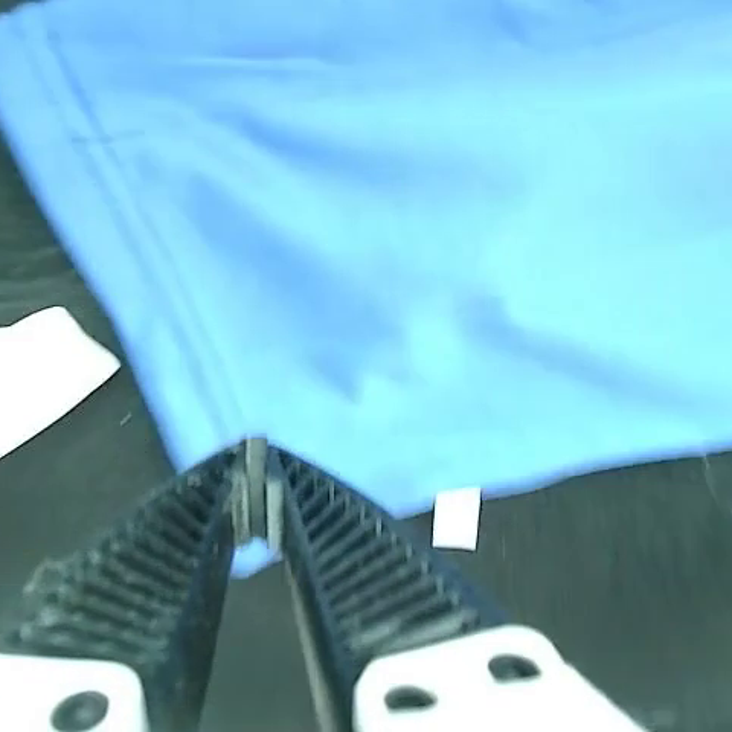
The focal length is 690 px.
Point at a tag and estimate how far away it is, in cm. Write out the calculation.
Location: (458, 520)
Edges: (433, 516), (480, 520)
Size in the image = √((480 - 433)² + (520 - 516)²) = 47 px
True size ≈ 1.4 cm
Depth = focal length · true size / size in the image = 690 · 1.4 / 47 = 20.6 cm
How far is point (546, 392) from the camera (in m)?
0.210
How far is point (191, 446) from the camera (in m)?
0.196
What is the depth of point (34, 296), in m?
0.194
